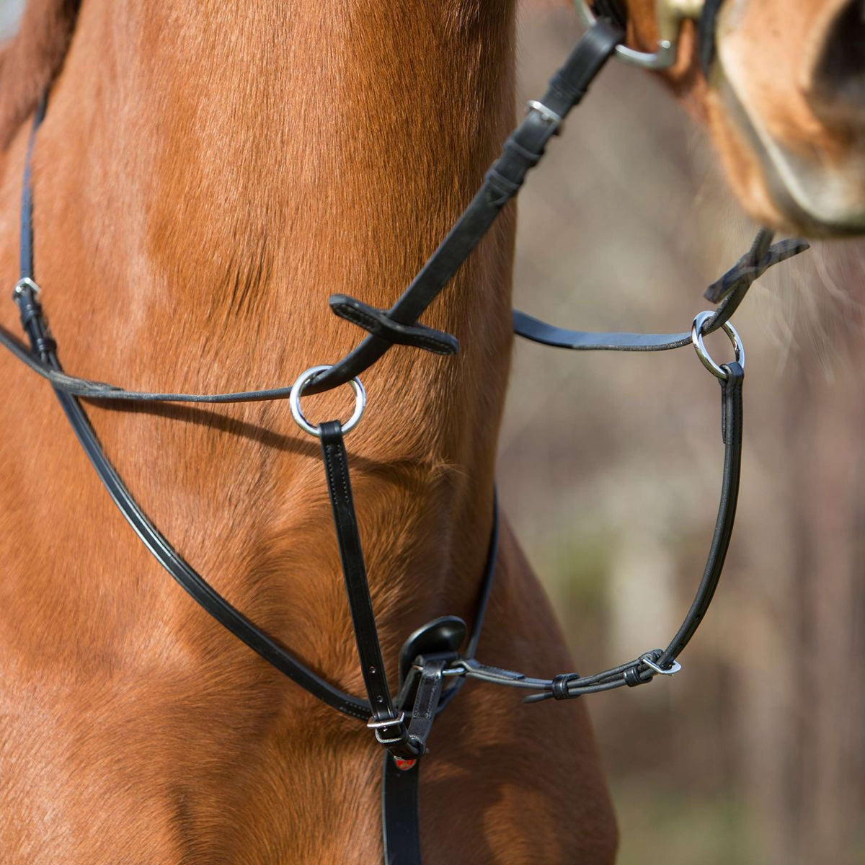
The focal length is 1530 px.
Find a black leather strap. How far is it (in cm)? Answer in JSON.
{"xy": [169, 551], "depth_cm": 86.8}
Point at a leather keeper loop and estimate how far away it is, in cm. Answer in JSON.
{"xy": [392, 327], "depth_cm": 78.7}
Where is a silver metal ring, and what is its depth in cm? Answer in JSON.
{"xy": [300, 393], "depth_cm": 82.4}
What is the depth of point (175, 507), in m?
0.879
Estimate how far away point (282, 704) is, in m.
0.888
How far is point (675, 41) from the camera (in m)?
0.703
